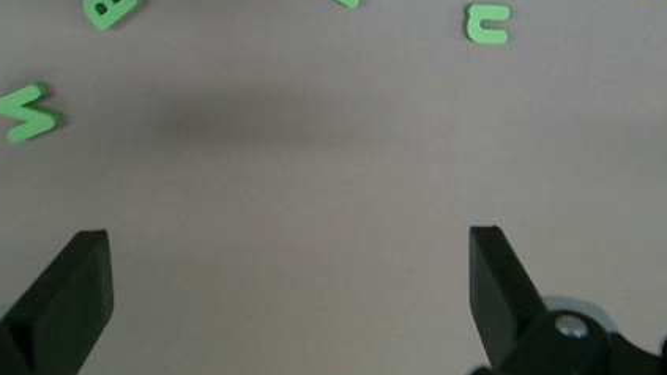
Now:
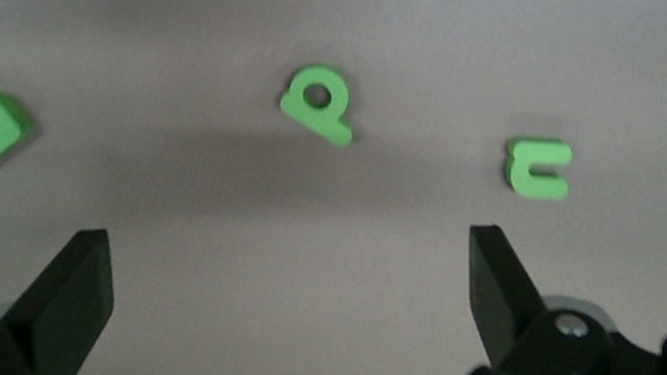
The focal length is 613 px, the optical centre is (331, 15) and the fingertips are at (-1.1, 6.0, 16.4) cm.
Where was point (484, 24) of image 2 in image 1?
out of view
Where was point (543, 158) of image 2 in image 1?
[490, 15]
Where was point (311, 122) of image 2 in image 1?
out of view
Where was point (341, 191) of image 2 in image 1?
[353, 42]
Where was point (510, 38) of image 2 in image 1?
out of view
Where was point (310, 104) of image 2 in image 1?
out of view
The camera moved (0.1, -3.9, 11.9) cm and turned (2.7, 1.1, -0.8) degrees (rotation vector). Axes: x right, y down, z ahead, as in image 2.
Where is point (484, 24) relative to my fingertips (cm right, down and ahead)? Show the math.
In image 1: out of view, so can't triangulate
Estimated depth ≈ 24.7 cm
Right of the camera = (x − centre x) × depth ÷ focal length = (484 − 331) × 24.7 ÷ 613 = 6.2 cm
Down from the camera = (y − centre y) × depth ÷ focal length = (24 − 15) × 24.7 ÷ 613 = 0.4 cm
From the fingertips = (right, down, depth) − fingertips = (6.2, 0.4, 24.7) − (-1.1, 6.0, 16.4) = (7.3, -5.6, 8.3) cm
Between the fingers? no
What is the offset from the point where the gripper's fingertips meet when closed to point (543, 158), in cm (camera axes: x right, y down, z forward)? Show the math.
In image 1: (490, 15)
Lens distortion: small
Corrected for the turn = (490, 15) rotated by (-2.7, -1.1, 0.8) degrees = (477, 46)
Disparity in y = 46 − 158 = -112 px
Pixels from centre = 46 − 15 = 31 px
Depth = (focal length × move down − pixels from centre × move ahead) ÷ disparity = (613 × (-3.9) − 31 × 11.9) ÷ (-112) = (-2390.7 − 368.9) ÷ (-112) = -2759.6 ÷ (-112) = 24.6 cm
Right of the camera = (x − centre x) × depth ÷ focal length = (543 − 331) × 24.6 ÷ 613 = 8.5 cm
Down from the camera = (y − centre y) × depth ÷ focal length = (158 − 15) × 24.6 ÷ 613 = 5.7 cm
From the fingertips = (right, down, depth) − fingertips = (8.5, 5.7, 24.6) − (-1.1, 6.0, 16.4) = (9.6, -0.3, 8.2) cm
Between the fingers? no
